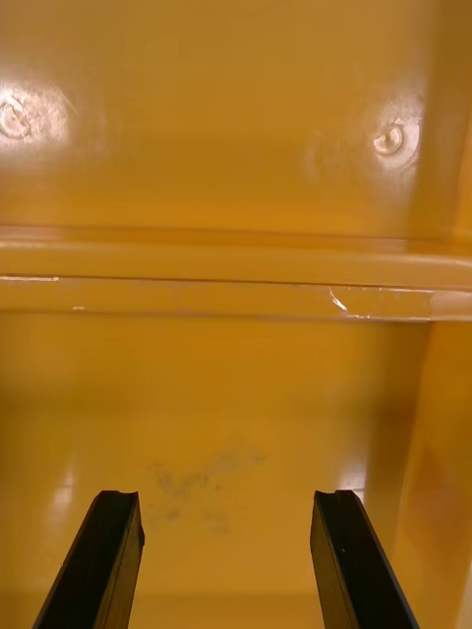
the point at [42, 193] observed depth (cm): 22.0
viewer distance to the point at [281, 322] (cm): 24.2
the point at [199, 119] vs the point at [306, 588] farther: point at [306, 588]
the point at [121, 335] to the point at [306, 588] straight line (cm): 23.5
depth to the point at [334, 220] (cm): 22.9
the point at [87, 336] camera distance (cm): 24.0
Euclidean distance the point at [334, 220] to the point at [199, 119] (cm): 9.6
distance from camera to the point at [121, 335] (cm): 24.0
